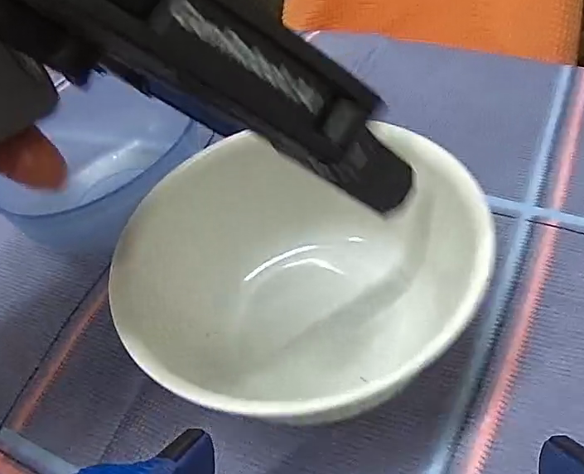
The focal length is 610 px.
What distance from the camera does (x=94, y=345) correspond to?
22.9 centimetres

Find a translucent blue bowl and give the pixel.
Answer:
[88,190]

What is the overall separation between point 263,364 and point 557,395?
99mm

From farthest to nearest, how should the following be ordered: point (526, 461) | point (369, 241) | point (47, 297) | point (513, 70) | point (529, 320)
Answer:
point (513, 70)
point (47, 297)
point (369, 241)
point (529, 320)
point (526, 461)

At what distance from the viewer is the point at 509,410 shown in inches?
7.07

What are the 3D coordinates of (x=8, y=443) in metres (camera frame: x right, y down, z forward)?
(-0.108, 0.073, 0.204)

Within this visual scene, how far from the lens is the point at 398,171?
0.162 meters

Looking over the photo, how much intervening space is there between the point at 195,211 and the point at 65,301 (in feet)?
0.250

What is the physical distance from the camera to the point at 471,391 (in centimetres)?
18.7

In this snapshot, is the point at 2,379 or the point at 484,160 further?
the point at 484,160

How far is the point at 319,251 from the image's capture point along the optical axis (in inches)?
9.09

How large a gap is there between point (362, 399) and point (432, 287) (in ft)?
0.193

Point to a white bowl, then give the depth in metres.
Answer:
(303,281), 0.227 metres

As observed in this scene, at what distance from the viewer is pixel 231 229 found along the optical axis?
22.8cm

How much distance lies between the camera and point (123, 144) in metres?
0.317

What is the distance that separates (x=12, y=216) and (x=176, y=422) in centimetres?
11.4

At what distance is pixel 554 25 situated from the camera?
2.013ft

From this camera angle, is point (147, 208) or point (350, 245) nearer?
point (147, 208)

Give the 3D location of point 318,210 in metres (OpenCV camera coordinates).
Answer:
(0.010, -0.010, 0.231)
